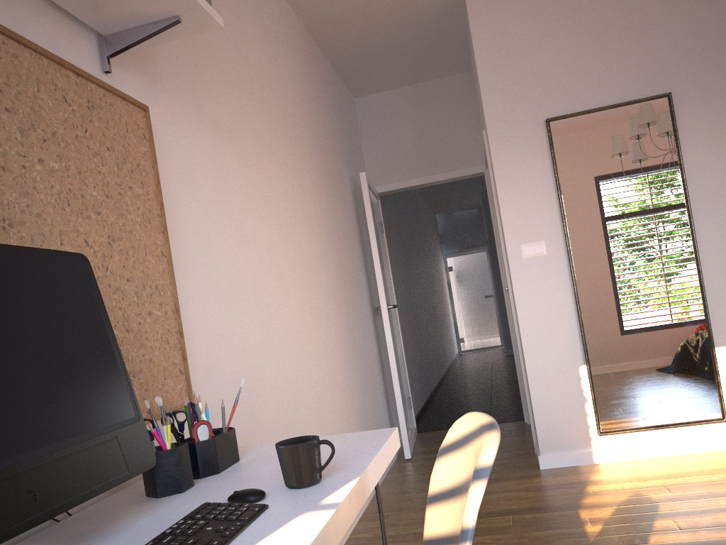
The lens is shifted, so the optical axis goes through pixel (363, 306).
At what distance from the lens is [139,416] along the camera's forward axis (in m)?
1.15

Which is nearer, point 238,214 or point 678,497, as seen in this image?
point 238,214

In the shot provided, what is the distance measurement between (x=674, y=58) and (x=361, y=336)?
2450 millimetres

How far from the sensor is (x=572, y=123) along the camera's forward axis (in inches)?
143

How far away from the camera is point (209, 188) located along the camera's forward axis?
84.8 inches

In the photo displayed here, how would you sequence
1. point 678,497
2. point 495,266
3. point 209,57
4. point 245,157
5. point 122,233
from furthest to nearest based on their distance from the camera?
point 495,266 > point 678,497 > point 245,157 > point 209,57 > point 122,233

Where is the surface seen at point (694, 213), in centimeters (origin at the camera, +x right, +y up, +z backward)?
(185, 52, -351)

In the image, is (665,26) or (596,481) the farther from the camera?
(665,26)

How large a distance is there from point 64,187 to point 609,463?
10.7ft

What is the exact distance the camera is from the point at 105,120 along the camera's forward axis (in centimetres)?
151

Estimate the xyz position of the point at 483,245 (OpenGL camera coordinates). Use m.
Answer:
(2.47, 1.26, -12.92)

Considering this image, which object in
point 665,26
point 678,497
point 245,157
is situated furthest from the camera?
point 665,26

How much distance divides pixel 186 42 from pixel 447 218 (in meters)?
11.2

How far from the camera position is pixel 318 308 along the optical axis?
3246 millimetres

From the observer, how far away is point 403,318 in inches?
242

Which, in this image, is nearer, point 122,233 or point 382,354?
point 122,233

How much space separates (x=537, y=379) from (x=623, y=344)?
52cm

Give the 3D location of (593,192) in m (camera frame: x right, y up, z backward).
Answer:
(1.32, 0.66, -3.61)

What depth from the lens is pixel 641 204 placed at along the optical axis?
140 inches

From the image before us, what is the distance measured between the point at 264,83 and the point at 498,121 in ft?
4.87

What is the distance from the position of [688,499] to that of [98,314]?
2722mm

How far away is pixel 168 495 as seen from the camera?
4.02 feet

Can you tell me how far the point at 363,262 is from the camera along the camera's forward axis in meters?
4.61
